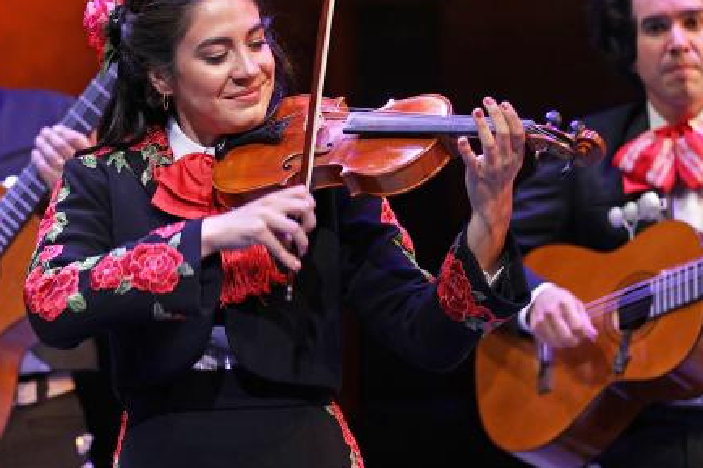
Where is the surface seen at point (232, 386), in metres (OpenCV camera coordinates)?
(-0.15, 0.20, 4.91)

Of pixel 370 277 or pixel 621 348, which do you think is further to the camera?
pixel 621 348

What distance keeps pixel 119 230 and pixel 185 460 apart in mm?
347

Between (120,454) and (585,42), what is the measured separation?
32.7 ft

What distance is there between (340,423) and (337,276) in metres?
0.20

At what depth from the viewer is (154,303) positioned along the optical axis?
15.4 ft

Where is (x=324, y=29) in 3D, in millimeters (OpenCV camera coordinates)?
(-32, -248, 4648)

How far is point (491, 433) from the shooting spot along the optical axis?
23.8 ft

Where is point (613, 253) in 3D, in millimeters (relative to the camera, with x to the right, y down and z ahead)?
(483, 36, 7072)

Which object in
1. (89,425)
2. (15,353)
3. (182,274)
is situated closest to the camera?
(182,274)

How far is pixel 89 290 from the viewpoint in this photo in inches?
187

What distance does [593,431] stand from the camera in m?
6.79

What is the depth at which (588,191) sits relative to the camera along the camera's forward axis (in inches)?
282

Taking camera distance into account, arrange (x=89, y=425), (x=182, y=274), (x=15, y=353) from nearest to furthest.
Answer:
1. (x=182, y=274)
2. (x=15, y=353)
3. (x=89, y=425)

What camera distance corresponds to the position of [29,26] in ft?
48.7

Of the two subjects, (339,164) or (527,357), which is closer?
(339,164)

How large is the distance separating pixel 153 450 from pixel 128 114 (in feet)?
1.84

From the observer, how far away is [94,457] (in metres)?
13.4

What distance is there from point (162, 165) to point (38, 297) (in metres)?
0.31

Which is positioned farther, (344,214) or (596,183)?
(596,183)

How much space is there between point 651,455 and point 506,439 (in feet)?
2.05

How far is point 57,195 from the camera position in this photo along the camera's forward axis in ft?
16.7

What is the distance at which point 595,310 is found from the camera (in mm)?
7002
